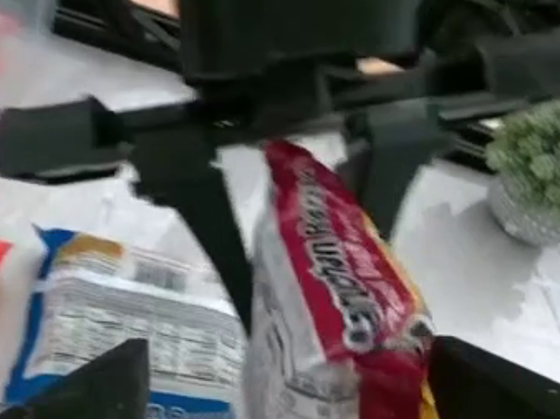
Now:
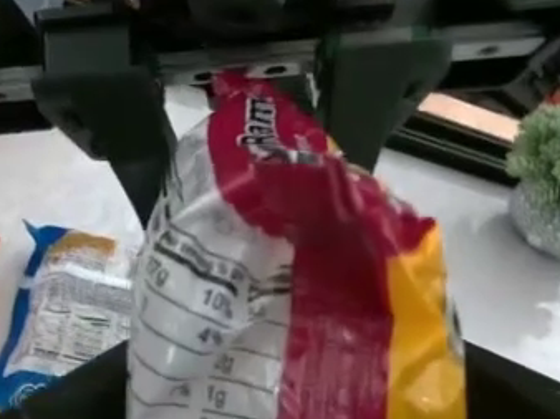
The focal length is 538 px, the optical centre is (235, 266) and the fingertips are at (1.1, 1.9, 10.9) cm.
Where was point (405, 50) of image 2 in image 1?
[423, 128]
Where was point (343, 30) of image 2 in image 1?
[369, 109]
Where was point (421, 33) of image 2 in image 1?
[434, 111]
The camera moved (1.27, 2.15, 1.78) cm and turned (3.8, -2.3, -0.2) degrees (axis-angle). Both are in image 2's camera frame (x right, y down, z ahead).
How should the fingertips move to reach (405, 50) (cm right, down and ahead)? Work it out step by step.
Same point in image 1: (423, 128)
Lens distortion: small
Without the rotation = (423, 128) rotated by (-3.8, 2.3, 0.2) degrees = (445, 164)
Disparity in y = 164 - 50 = 114 px
Pixels from centre = 164 - 266 = -102 px
Depth = (focal length × move down - pixels from centre × move ahead) / disparity = (538 × 2.15 - (-102) × 1.78) / 114 = (1156.7 - (-181.56)) / 114 = 1338.26 / 114 = 11.7 cm
Right of the camera = (x - centre x) × depth / focal length = (405 - 235) × 11.7 / 538 = 3.7 cm
Down from the camera = (y - centre y) × depth / focal length = (50 - 266) × 11.7 / 538 = -4.7 cm
Offset = (right, down, depth) - fingertips = (3.7, -4.7, 11.7) - (1.1, 1.9, 10.9) = (2.6, -6.6, 0.8) cm
Between the fingers? no
